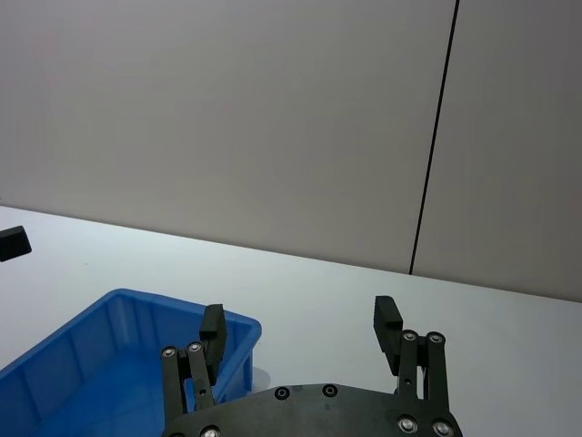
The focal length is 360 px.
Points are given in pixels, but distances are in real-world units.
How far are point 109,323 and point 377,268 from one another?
392 millimetres

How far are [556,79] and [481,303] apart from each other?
0.296 meters

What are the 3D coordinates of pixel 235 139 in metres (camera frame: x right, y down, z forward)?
(-0.086, -0.126, 0.569)

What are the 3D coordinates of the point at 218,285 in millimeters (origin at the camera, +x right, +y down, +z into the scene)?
(-103, 98, 526)

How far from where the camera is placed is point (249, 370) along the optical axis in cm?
34.1

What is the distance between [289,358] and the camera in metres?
0.402

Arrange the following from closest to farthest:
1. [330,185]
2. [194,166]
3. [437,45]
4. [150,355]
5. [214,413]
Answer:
[214,413] < [150,355] < [437,45] < [330,185] < [194,166]

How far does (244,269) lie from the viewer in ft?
1.861

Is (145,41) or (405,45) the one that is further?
(145,41)

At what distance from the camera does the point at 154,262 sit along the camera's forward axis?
57.8 cm

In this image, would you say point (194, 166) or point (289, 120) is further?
point (194, 166)

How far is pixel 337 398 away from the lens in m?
0.100

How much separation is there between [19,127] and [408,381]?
2.695 feet

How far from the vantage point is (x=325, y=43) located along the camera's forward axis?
0.482 m

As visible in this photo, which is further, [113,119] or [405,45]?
[113,119]

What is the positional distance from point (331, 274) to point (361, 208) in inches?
4.44

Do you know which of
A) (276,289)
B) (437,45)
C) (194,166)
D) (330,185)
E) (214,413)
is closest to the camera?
(214,413)

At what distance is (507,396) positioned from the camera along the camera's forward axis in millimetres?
358

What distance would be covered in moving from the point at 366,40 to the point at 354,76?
0.154 ft

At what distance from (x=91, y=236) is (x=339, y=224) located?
449 millimetres

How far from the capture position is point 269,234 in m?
0.618

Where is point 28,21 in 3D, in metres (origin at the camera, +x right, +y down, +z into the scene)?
(-0.431, -0.327, 0.589)

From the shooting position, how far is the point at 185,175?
618mm
